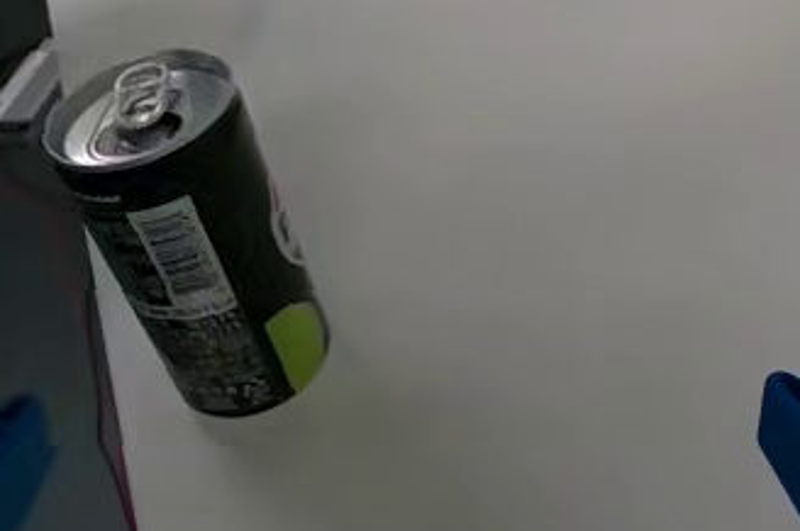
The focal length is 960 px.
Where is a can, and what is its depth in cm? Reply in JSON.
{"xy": [171, 174], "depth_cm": 23.8}
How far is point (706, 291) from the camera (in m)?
0.297
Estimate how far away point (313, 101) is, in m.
0.432
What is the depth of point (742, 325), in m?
0.284
